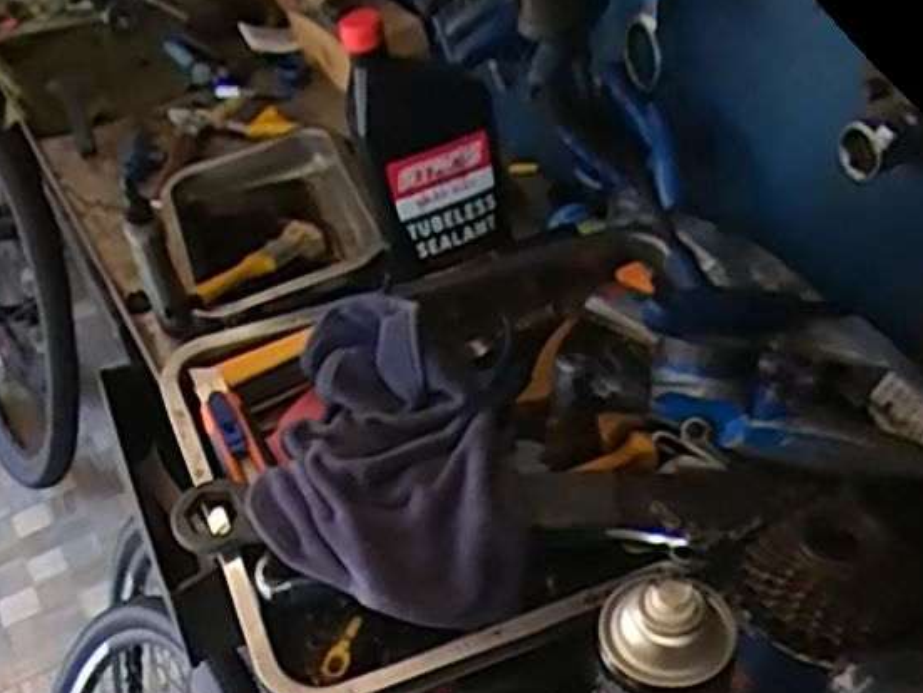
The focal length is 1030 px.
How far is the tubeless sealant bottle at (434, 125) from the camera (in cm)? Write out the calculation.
Edge pixels: (370, 8), (436, 270)
True span ≈ 21.3 cm
Span in pixels = sqrt((436 - 370)^2 + (270 - 8)^2) = 270 px
Depth = focal length * true span / span in pixels = 1030 * 21.3 / 270 = 81.3 cm
